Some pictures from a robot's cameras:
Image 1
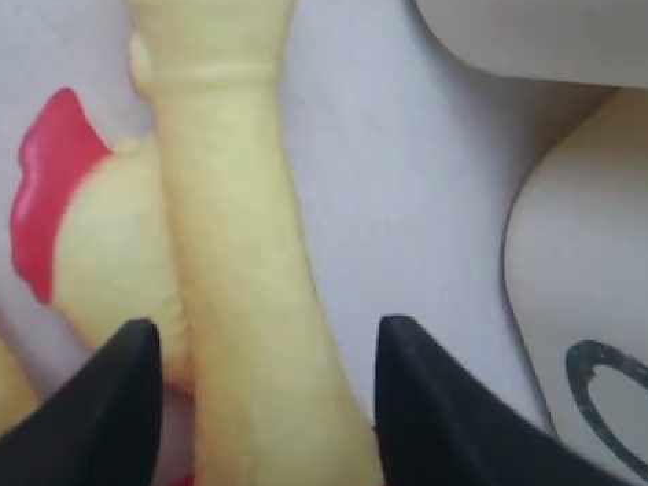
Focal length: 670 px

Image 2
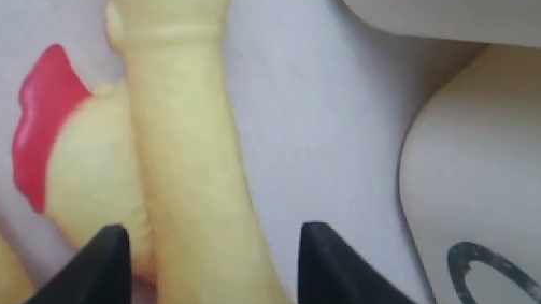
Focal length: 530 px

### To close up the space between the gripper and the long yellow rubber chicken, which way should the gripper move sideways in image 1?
Left

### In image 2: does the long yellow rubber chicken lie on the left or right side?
Left

